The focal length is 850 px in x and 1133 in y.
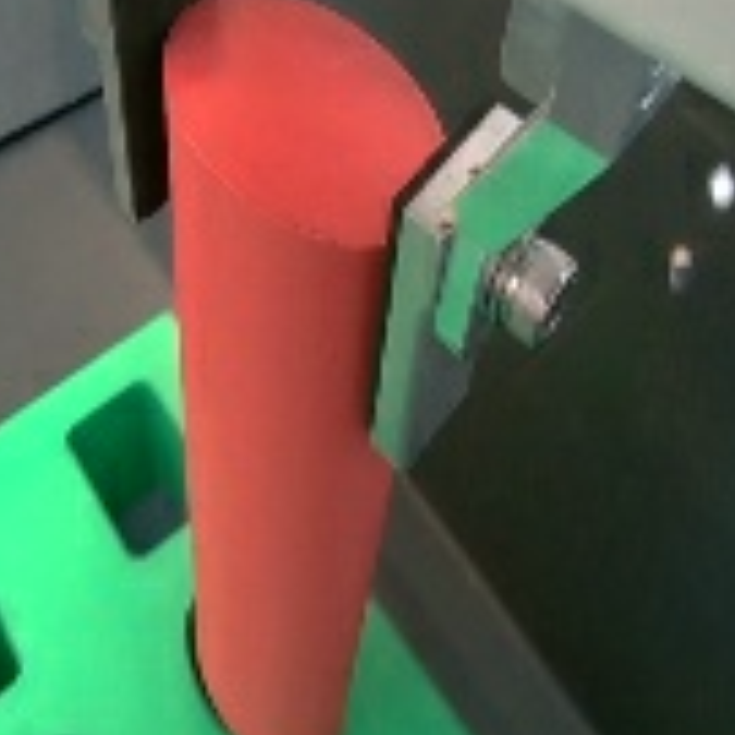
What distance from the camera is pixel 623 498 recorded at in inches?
10.94

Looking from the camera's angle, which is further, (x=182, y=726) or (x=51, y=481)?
(x=51, y=481)

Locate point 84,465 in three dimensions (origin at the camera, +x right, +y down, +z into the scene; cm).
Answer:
(-10.7, 2.8, 30.9)

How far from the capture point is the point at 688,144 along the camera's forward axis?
0.247 metres

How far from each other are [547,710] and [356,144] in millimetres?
215

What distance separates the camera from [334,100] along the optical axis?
0.138 meters

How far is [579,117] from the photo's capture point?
10.5cm

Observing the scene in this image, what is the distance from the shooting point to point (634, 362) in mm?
268

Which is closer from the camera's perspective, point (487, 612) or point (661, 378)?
point (661, 378)

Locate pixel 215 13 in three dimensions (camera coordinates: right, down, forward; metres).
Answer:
(-0.026, -0.045, 0.145)

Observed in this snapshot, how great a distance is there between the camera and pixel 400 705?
0.814 ft

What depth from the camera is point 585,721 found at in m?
0.301

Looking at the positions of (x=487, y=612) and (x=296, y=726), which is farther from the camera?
(x=487, y=612)

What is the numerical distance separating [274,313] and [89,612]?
0.160 metres

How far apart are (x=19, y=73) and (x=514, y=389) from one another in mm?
322

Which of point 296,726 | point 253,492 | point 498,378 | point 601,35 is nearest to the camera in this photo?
point 601,35

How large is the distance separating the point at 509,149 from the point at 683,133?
15.2 cm

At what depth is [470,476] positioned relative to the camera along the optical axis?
0.325m

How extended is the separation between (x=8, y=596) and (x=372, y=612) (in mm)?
117

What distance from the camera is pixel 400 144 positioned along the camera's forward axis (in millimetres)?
135

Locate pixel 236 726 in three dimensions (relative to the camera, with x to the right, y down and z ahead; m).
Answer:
(-0.034, 0.071, 0.216)

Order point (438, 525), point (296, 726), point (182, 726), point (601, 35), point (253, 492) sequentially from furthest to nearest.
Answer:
1. point (438, 525)
2. point (182, 726)
3. point (296, 726)
4. point (253, 492)
5. point (601, 35)

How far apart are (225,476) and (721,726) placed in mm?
182
